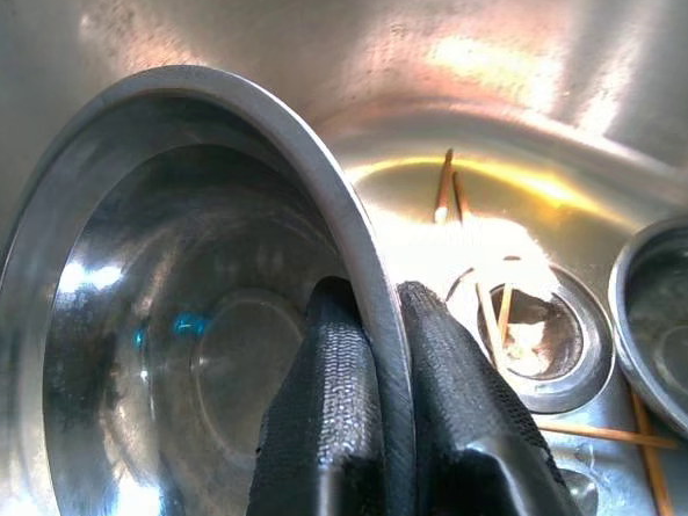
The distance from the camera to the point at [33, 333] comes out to 6.1 inches.
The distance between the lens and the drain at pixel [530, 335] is 12.4 inches.
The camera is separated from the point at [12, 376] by 6.0 inches.
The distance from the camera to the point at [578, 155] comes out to 13.6 inches.
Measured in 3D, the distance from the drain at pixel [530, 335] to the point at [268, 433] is 11.4 inches.
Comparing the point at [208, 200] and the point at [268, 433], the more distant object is the point at [208, 200].
